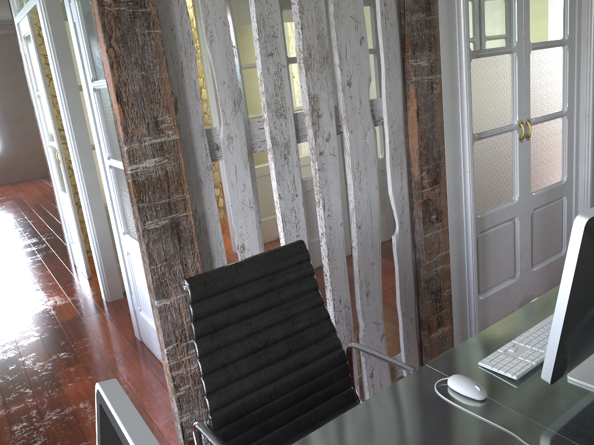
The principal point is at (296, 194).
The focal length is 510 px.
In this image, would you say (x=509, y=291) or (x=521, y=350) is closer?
(x=521, y=350)

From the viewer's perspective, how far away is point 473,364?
1394 millimetres

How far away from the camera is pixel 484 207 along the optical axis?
2755 mm

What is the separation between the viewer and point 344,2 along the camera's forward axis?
79.8 inches

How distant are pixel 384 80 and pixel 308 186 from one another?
1.80 metres

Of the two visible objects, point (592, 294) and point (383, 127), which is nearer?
point (592, 294)

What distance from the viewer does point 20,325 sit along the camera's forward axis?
12.1ft

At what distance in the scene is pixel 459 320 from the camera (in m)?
2.66

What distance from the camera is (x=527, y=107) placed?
2826 mm

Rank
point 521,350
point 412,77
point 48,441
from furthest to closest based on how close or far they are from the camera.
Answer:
1. point 48,441
2. point 412,77
3. point 521,350

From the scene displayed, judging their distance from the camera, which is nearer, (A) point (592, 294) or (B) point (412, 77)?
(A) point (592, 294)

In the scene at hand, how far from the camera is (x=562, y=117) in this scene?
3.07 m

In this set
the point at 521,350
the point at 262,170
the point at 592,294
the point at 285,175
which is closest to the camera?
the point at 592,294

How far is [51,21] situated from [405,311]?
9.59ft

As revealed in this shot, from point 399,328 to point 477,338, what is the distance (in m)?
1.00

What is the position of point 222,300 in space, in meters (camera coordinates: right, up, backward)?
(-0.22, -0.31, -1.49)

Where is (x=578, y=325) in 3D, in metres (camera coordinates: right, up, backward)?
(0.61, -0.29, -1.12)

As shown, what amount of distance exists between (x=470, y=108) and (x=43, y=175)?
32.5 feet

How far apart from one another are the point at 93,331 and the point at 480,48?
9.74 feet

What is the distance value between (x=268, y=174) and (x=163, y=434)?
271 centimetres

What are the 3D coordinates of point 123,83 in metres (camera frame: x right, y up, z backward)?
(-0.52, 0.33, -1.54)

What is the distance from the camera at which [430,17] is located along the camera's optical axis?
88.4 inches
